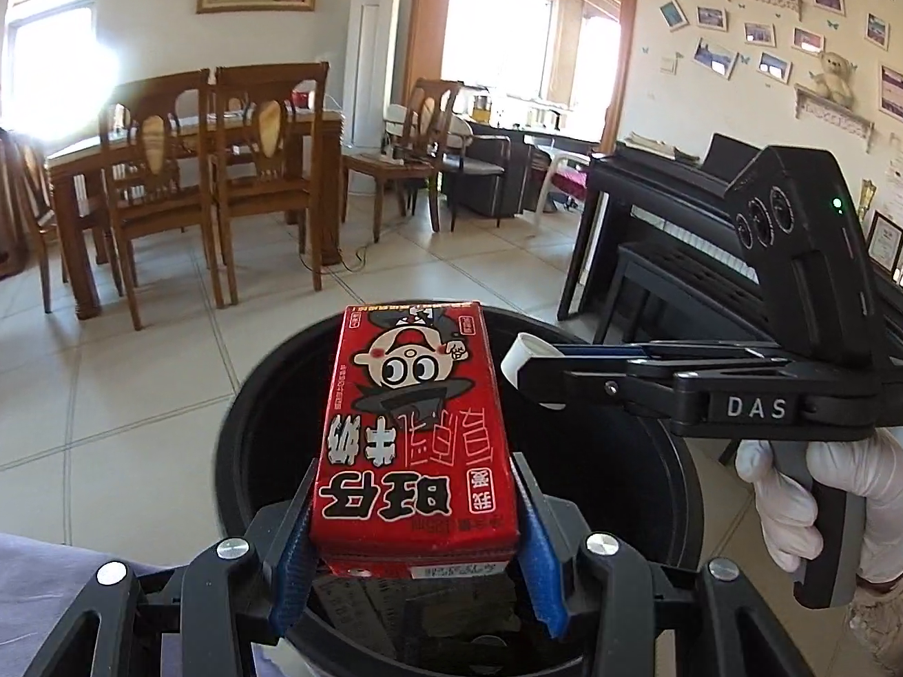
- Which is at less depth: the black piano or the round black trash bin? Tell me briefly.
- The round black trash bin, by the look of it.
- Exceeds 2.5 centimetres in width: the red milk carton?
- yep
